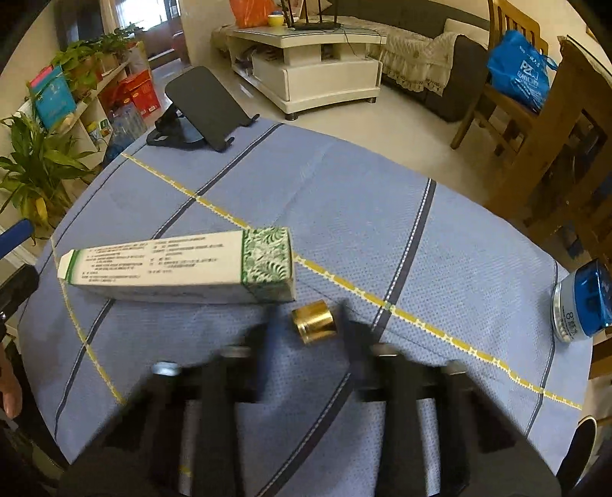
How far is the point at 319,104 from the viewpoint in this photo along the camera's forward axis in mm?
1038

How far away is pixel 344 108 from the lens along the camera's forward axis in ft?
3.613

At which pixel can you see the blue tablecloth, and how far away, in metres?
(363, 214), 0.164 metres

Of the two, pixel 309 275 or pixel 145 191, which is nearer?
pixel 309 275

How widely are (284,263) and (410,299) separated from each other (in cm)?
8.4

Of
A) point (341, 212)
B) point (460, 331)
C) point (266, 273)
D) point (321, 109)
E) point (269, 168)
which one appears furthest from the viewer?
point (321, 109)

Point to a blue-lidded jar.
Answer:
(583,302)

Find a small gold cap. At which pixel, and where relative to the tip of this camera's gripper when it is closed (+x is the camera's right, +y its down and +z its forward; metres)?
[314, 322], offset (0.002, 0.001, -0.016)

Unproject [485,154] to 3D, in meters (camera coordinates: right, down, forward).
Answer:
(0.961, -0.502, 0.939)

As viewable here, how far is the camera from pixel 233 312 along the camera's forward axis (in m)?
0.130

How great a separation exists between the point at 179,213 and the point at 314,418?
175mm

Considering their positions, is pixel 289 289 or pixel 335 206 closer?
pixel 289 289

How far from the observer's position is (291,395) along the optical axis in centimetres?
10.6

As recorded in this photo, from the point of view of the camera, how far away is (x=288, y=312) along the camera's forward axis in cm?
13.0

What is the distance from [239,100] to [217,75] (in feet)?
2.771

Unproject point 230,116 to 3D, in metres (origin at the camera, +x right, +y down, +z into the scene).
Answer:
(-0.083, -0.139, 0.215)

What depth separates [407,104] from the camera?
3.810ft

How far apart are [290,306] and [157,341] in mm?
92

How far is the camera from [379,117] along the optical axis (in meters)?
1.053

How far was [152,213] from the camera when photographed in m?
0.172
